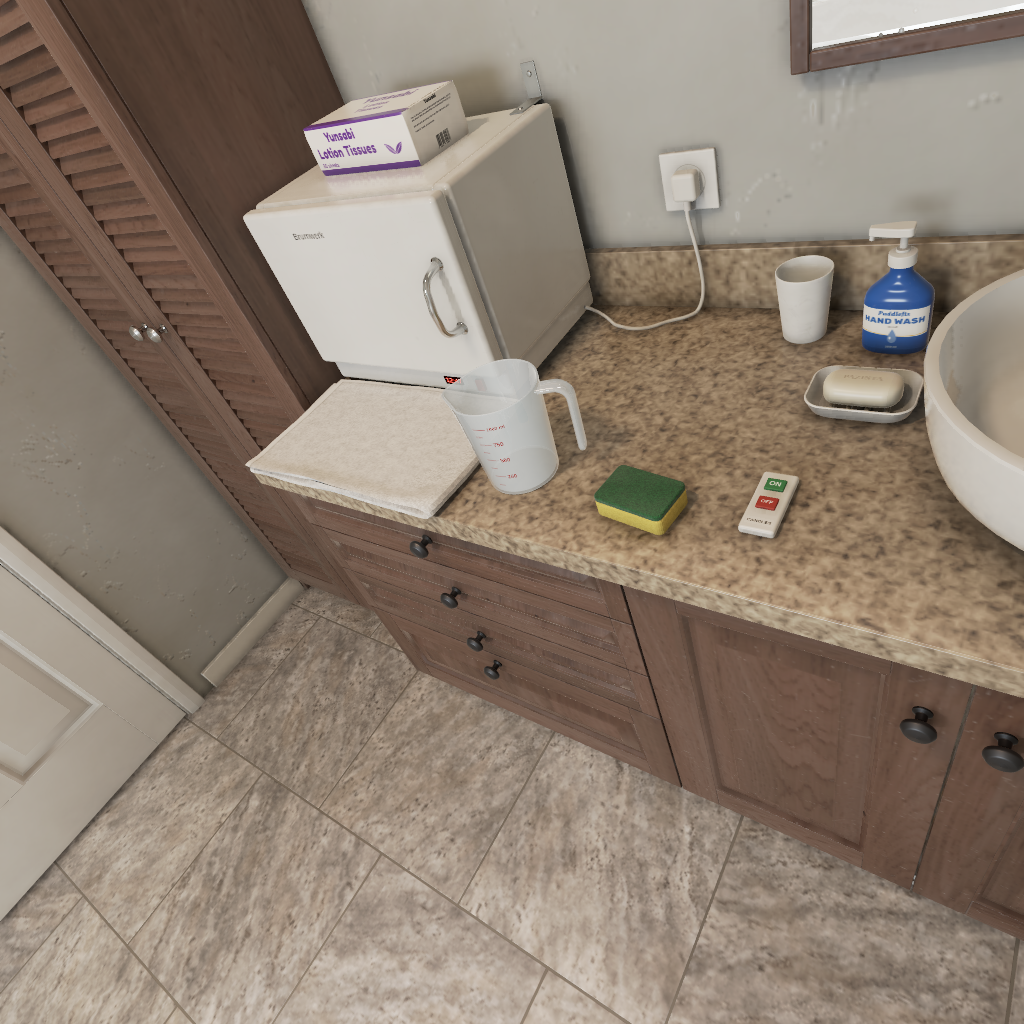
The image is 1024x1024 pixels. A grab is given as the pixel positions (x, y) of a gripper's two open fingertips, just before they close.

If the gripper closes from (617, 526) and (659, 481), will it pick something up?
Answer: Yes

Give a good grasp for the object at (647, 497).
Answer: [[625, 528], [693, 498]]

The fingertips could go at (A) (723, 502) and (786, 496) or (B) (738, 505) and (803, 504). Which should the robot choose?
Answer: B

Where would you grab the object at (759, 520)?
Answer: [[742, 501], [797, 511]]

